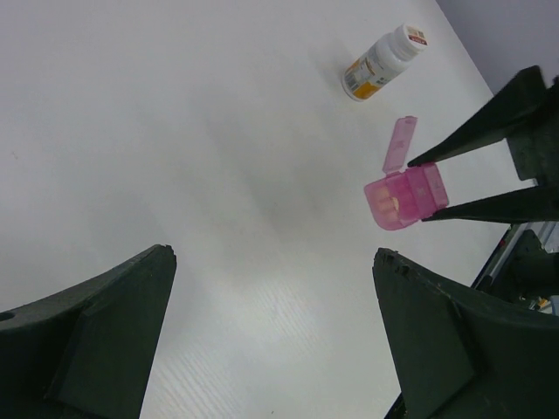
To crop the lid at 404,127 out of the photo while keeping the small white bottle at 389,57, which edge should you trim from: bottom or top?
bottom

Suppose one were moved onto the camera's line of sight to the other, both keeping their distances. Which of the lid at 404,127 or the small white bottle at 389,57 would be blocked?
the small white bottle

